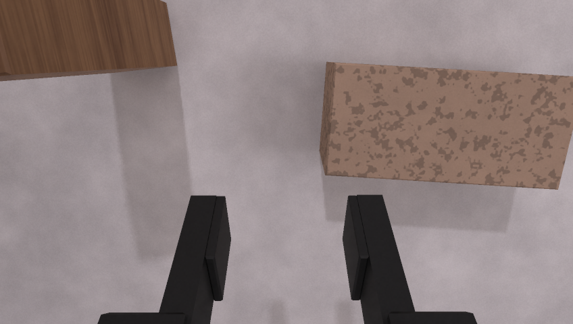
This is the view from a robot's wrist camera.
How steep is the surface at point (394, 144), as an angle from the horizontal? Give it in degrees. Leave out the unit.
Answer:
0
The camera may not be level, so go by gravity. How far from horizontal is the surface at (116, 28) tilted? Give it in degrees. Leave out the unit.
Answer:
90
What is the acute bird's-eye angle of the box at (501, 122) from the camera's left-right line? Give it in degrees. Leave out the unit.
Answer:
3
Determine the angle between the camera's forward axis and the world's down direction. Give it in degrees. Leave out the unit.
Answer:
15
